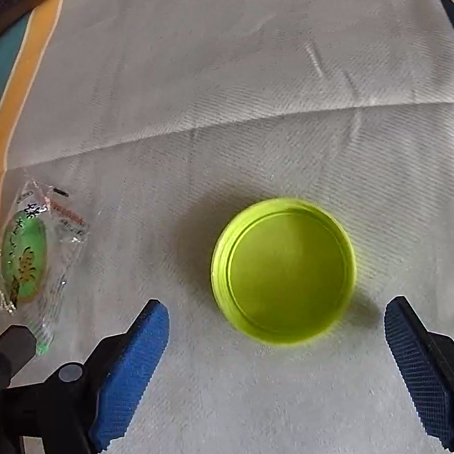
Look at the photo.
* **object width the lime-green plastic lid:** 6cm
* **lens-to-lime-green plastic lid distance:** 14cm
